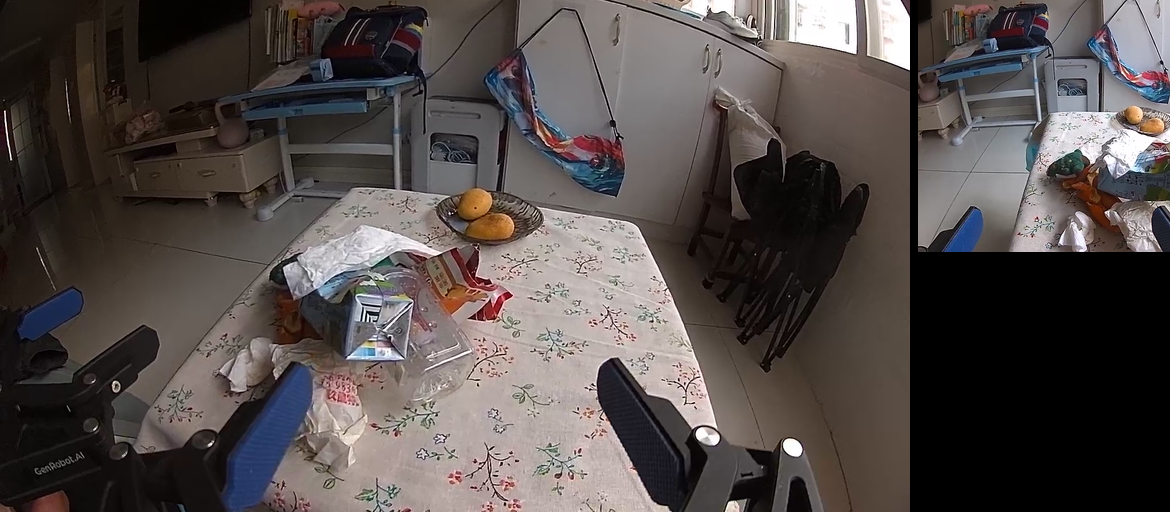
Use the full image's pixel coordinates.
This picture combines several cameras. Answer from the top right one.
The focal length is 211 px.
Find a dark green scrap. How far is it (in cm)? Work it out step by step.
Position in the image: (1069, 163)
Endpoints: (1051, 177), (1085, 157)
Apparent span = √((1085 − 1051)² + (177 − 157)²) = 39 px
True span ≈ 6.3 cm
Distance from the camera = focal length × true span / apparent span = 211 × 6.3 / 39 = 34.1 cm
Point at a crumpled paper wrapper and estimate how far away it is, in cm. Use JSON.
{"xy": [1139, 227], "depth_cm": 21.2}
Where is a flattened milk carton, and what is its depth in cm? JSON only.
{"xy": [1146, 180], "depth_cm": 23.6}
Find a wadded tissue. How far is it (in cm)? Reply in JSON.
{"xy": [1078, 232], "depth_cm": 23.9}
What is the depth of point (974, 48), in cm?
109.8
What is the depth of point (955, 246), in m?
0.077
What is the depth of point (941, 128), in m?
1.380
